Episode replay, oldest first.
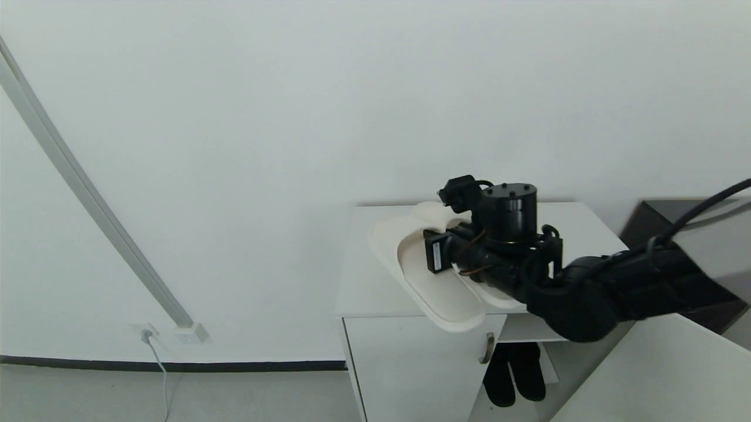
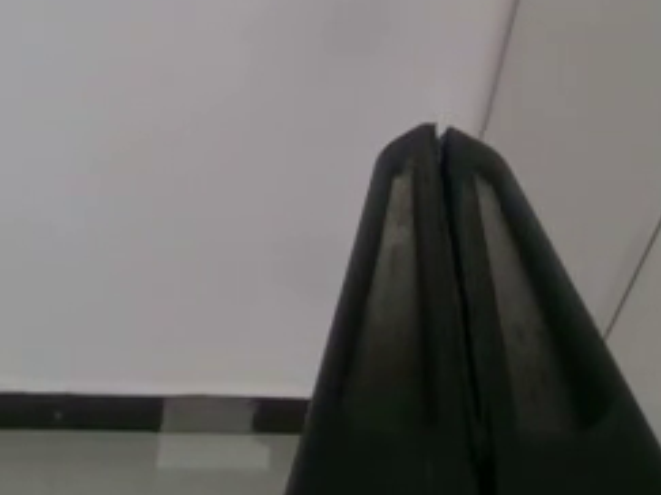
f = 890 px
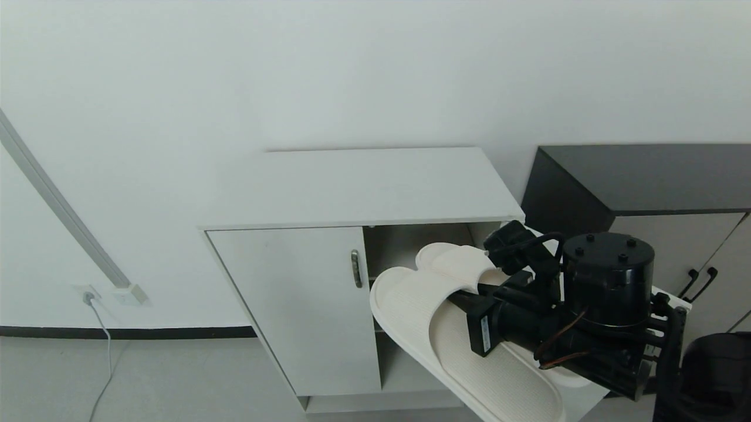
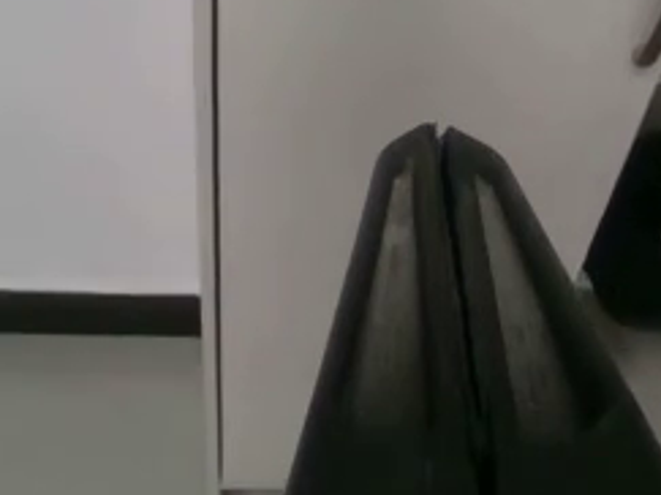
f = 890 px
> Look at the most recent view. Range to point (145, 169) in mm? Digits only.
848
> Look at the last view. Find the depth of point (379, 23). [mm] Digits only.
418
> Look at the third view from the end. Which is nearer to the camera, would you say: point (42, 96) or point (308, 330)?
point (42, 96)
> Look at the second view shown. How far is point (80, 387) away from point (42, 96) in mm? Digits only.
378
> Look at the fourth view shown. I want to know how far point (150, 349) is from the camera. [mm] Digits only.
1003
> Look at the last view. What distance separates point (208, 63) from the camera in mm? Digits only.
416
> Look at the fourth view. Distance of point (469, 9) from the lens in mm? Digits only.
416
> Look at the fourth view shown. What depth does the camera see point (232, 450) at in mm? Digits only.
692
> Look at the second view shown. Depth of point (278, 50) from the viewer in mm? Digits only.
636
